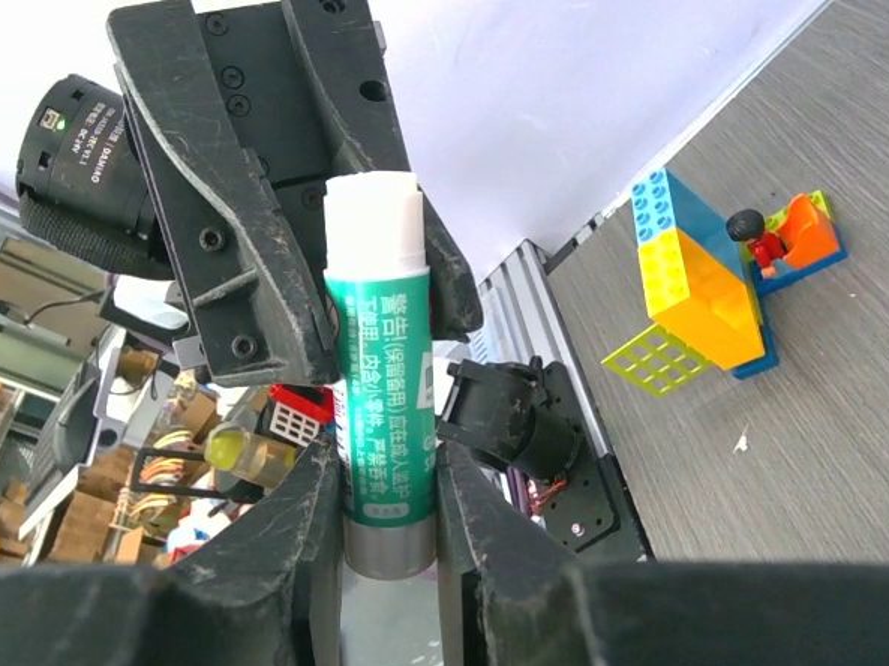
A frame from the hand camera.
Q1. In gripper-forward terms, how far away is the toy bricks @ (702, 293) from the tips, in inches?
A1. About 9.2 in along the axis.

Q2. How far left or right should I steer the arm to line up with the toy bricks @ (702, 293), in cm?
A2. My estimate is 20.1 cm right.

